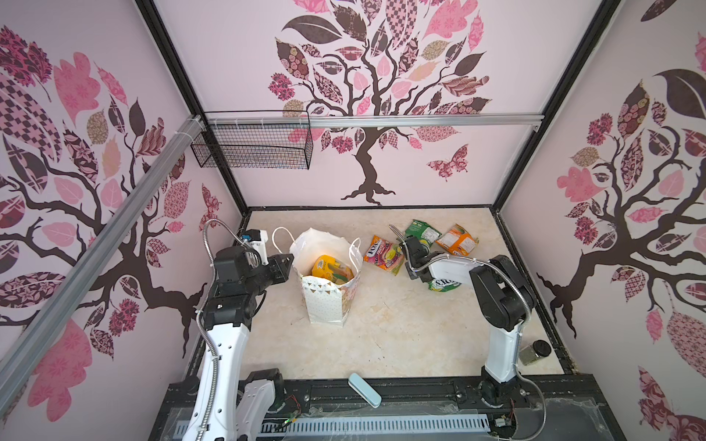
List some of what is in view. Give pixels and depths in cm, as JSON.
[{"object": "black wire basket", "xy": [285, 137], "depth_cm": 95.6}]
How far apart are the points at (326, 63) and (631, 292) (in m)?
1.042
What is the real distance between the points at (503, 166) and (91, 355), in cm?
142.5
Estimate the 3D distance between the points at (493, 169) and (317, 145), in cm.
76.4
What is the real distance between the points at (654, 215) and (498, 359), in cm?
49.1
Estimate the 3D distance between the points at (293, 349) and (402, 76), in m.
0.933
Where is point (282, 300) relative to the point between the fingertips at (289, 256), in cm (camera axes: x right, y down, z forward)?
-7.5, 17.1, 19.6
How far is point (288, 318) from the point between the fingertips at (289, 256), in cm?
27.6
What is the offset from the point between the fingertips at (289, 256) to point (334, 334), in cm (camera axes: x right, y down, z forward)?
11.4, 26.5, 12.4
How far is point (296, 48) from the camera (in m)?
0.780
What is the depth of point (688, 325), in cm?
55.9
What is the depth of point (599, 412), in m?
0.735
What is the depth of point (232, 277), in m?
0.534
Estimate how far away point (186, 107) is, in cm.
86.1
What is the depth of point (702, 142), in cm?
53.3
